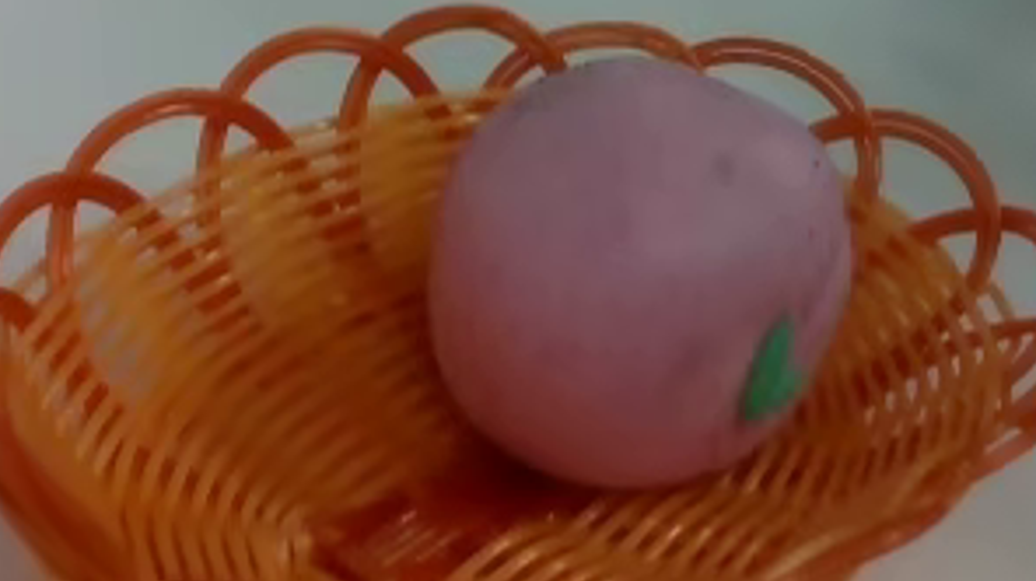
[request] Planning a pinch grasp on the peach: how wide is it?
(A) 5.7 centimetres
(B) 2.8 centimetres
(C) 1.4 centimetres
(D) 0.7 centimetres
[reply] (A) 5.7 centimetres
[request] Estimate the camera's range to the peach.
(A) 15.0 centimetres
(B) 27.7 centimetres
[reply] (B) 27.7 centimetres
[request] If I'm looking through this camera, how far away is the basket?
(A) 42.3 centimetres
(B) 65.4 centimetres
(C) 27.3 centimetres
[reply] (C) 27.3 centimetres
